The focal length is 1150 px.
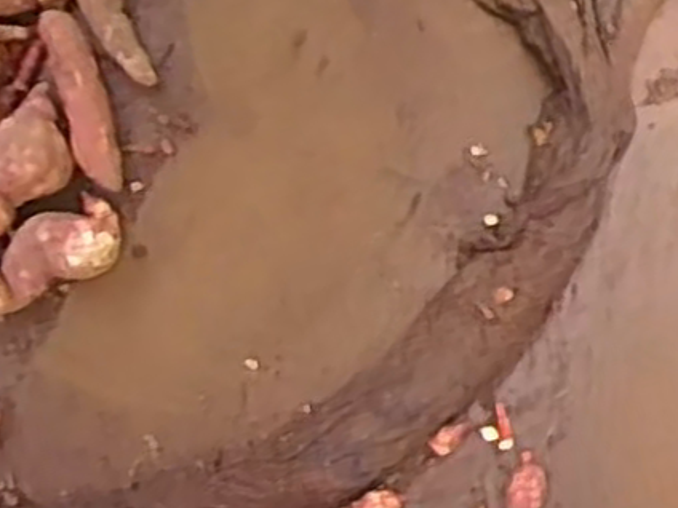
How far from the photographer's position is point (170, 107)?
1.437 metres

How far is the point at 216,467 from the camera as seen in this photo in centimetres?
126.6

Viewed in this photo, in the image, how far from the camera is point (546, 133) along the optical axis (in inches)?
52.30

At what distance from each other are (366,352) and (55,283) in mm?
370

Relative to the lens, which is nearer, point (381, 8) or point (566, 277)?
point (566, 277)

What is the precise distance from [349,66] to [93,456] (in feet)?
1.803

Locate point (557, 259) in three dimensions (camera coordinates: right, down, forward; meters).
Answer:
(0.242, 0.006, 1.265)

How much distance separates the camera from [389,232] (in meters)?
1.338

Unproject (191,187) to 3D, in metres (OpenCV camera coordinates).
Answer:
(-0.178, -0.081, 1.393)

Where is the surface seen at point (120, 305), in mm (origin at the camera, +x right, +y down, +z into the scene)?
(-251, 59, 1338)

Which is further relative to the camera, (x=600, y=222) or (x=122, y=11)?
(x=122, y=11)

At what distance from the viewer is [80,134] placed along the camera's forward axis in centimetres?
140.0

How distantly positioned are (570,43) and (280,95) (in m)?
0.361

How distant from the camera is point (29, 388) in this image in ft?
4.429

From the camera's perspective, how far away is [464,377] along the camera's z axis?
4.069 ft

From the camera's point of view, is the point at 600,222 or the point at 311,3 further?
the point at 311,3

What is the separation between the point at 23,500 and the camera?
1318 millimetres

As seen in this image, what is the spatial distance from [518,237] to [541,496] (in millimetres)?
280

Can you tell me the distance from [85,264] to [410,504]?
1.469 feet

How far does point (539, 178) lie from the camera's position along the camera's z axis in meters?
1.289

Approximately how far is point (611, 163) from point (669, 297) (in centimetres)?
16.5
